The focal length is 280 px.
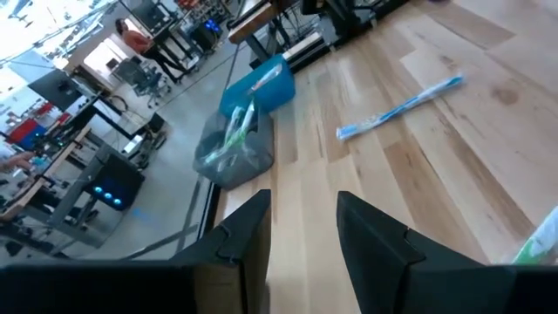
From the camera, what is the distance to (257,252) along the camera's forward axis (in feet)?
0.249

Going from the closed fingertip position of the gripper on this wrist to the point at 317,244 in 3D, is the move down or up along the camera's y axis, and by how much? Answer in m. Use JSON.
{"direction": "down", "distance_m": 0.088}

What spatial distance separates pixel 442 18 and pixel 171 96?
17.273 ft

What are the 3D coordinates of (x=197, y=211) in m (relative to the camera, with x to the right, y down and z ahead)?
(-0.687, 0.426, 2.319)

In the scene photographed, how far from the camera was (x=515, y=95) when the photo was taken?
32.8 centimetres

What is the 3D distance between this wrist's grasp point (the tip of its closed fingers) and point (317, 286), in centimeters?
24.6

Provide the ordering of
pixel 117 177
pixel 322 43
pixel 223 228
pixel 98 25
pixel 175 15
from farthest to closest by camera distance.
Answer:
pixel 175 15
pixel 98 25
pixel 117 177
pixel 322 43
pixel 223 228

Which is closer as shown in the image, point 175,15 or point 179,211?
point 179,211

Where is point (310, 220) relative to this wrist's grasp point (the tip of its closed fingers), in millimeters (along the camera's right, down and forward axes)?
(31, 64, 280)

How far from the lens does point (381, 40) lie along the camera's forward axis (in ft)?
1.955

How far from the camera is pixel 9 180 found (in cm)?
281.9

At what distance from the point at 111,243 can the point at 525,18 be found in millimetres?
3440

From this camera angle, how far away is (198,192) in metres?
2.535

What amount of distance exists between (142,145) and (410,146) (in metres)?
4.127

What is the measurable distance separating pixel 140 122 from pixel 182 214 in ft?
7.993

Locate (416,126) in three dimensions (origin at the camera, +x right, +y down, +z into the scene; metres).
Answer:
(0.186, -0.046, 0.387)

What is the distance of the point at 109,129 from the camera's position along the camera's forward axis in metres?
3.836

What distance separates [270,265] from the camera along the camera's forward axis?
379mm

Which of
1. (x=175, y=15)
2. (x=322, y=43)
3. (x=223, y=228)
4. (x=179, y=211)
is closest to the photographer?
(x=223, y=228)

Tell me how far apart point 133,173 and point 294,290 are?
3.548m

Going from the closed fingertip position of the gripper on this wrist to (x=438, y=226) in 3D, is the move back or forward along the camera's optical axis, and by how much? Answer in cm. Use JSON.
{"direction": "forward", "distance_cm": 17.4}

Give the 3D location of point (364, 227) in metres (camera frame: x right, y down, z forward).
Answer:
(0.023, 0.019, 0.079)

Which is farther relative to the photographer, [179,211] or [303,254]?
[179,211]

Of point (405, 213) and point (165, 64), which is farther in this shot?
point (165, 64)

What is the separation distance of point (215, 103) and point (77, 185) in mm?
1863

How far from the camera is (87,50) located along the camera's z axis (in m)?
4.353

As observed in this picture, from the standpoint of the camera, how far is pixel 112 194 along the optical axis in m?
3.079
